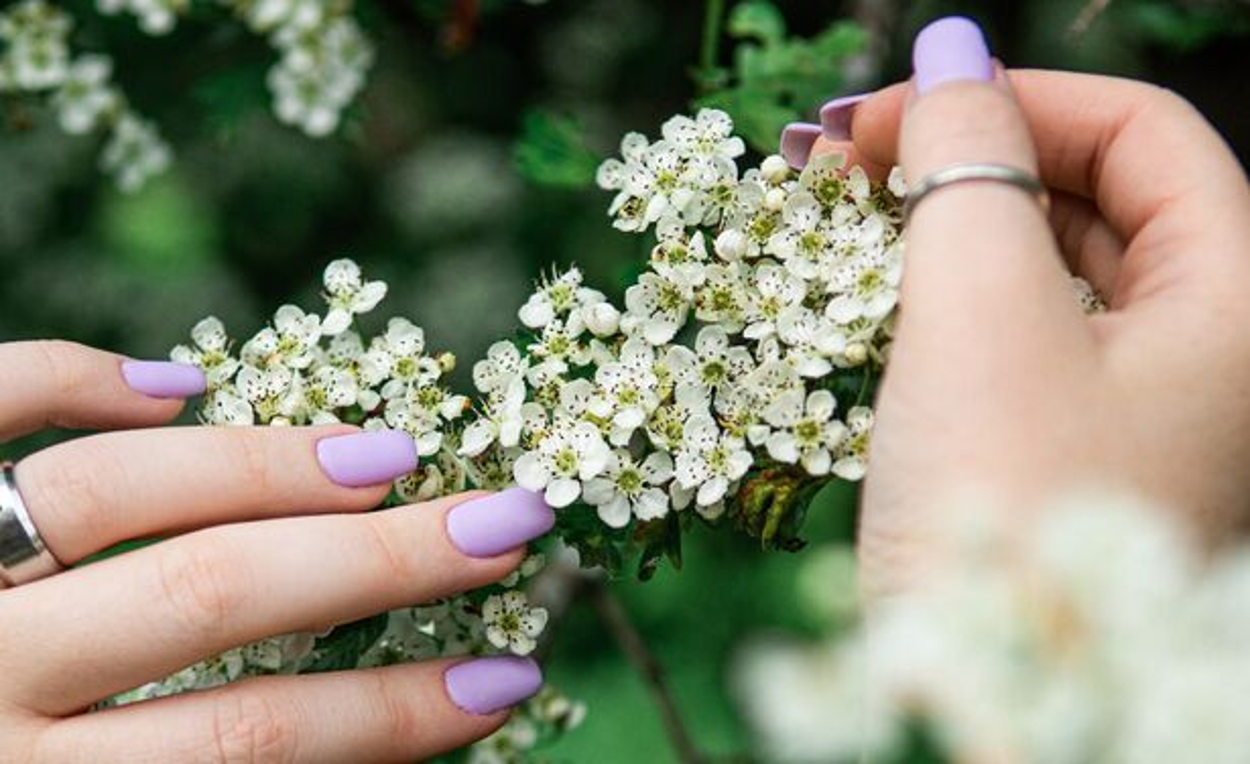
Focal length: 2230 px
**Question:** Determine whether the white flower located at (710, 462) is wider than 30 mm. Write 1 for yes and 0 for no.
**Answer:** 0

**Question:** Please estimate the real-world length of the silver ring located at (974, 175), taking its longest visible dimension.
**Answer:** 19 mm

